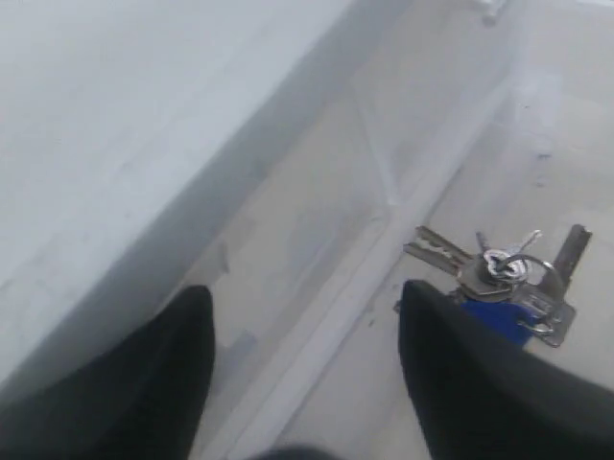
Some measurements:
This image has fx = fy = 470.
How far from the camera would you say the drawer floor at x=384, y=402 is? A rough figure will do.
=> 28 cm.
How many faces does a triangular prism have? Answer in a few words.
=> Five faces
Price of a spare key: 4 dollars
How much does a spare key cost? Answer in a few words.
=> 4 dollars
Estimate the distance that separates the drawer floor at x=384, y=402 and the point at x=503, y=147. A rough figure will do.
=> Roughly 21 cm in a straight line.
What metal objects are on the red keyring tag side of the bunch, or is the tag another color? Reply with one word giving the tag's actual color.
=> Blue
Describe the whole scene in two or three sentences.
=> A bunch of metal keys with a blue piece lies on a pale, flat surface beside a raised white edge. Two dark, blurry gripper fingers reach in from the bottom of the view. The rest of the scene is mostly plain white or light grey.
From this vantage point, how far off is the point at x=612, y=174? A rough figure will do.
=> Around 32 cm.
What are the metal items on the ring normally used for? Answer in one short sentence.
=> Keys are normally used to open and close locks.
